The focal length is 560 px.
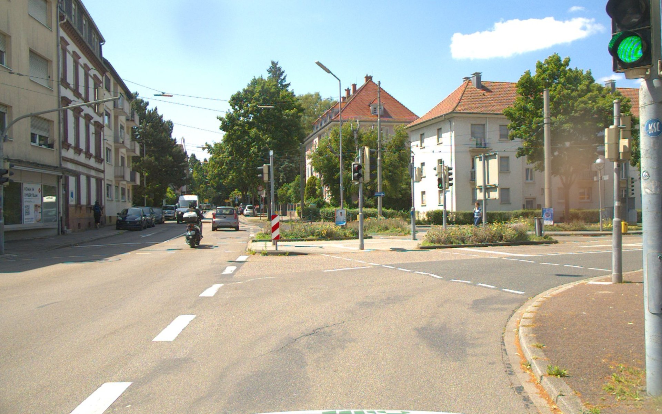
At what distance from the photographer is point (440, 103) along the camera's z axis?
5978 centimetres

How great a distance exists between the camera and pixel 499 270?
1292 cm

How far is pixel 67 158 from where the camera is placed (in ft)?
104

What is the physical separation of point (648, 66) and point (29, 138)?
28.0m

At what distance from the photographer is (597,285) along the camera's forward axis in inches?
399

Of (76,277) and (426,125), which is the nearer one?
(76,277)

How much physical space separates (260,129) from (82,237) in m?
25.2

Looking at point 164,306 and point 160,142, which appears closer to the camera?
point 164,306

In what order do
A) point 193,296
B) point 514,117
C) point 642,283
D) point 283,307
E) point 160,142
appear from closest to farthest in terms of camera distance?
point 283,307 → point 193,296 → point 642,283 → point 514,117 → point 160,142

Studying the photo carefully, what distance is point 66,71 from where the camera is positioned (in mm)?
31733

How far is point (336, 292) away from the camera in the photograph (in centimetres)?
974

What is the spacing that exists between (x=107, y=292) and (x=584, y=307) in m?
7.68

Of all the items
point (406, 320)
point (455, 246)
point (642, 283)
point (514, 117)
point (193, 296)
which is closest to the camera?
point (406, 320)

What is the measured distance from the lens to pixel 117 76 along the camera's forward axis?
153 ft

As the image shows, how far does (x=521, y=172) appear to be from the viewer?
54.5m

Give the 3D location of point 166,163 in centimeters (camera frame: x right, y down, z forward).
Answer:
(-1975, -450, 6453)

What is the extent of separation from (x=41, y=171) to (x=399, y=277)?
19.5 metres

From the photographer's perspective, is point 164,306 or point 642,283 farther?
point 642,283

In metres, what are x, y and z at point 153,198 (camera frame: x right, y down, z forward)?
(-21.46, -0.56, 65.47)

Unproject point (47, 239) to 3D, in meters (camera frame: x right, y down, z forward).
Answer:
(-13.66, 1.63, 26.30)

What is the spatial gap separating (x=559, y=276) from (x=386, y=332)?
22.0 ft

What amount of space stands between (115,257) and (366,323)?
39.0 ft

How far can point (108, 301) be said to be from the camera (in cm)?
898
